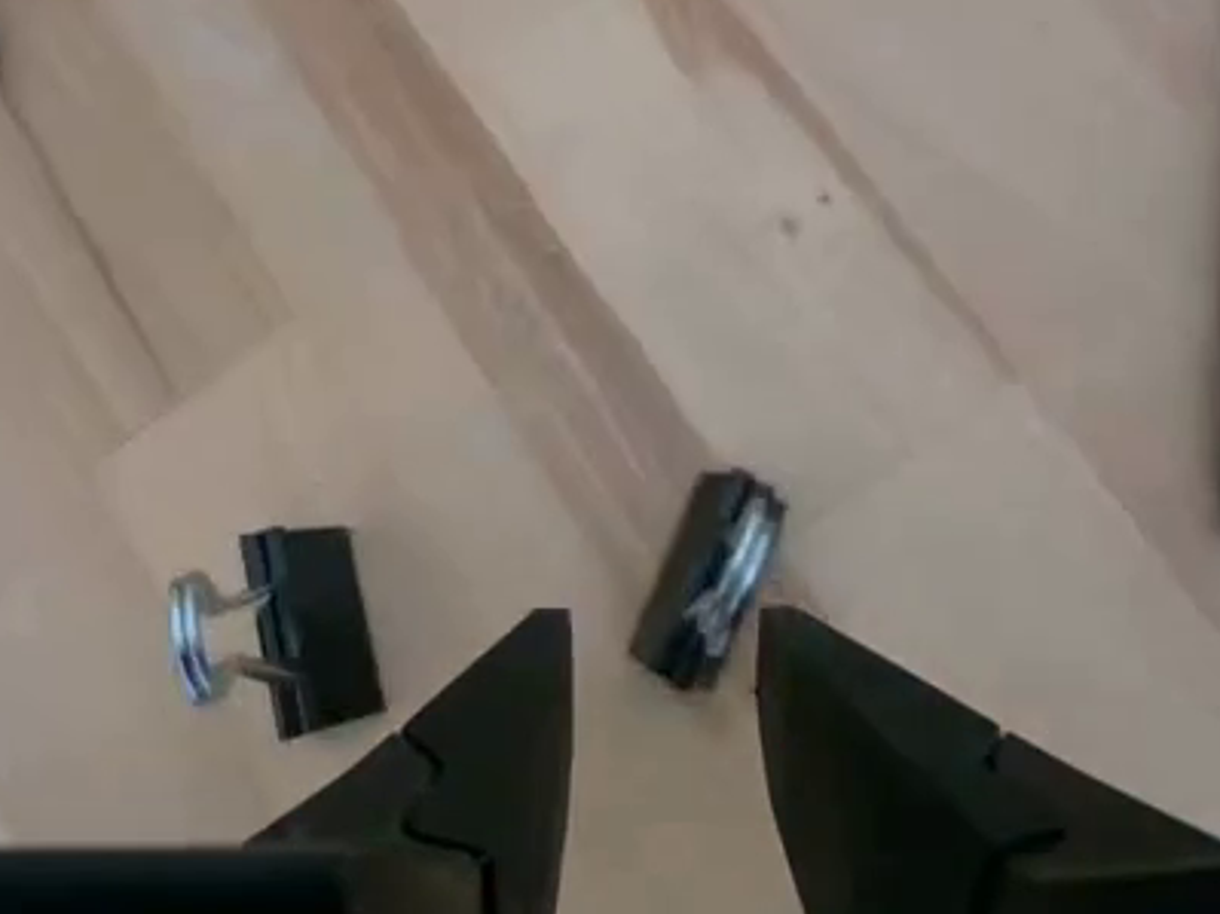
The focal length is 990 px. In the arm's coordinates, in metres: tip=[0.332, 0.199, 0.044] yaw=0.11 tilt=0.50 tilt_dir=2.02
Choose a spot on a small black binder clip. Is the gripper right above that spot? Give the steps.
Small black binder clip: pixel (704, 585)
Going straight down, the gripper lands at: (682, 630)
Gap right in the image: about 0.003 m
Gap up in the image: about 0.007 m
Image right, in the arm's axes = (cos(yaw), sin(yaw)) = (cos(0.11), sin(0.11)) = (0.994, 0.110)
Image up, in the arm's axes = (-sin(yaw), cos(yaw)) = (-0.110, 0.994)
Move = gap right * image right + gap up * image up = 0.003 * (0.994, 0.110) + 0.007 * (-0.110, 0.994) = (0.002, 0.007) m
Target = tip + move = (0.332, 0.199) + (0.002, 0.007) = (0.334, 0.206) m
Length of the move = sqrt(0.002^2 + 0.007^2) = 0.007 m
Lined up (within 0.02 m)? 0.007 < 0.02, so yes
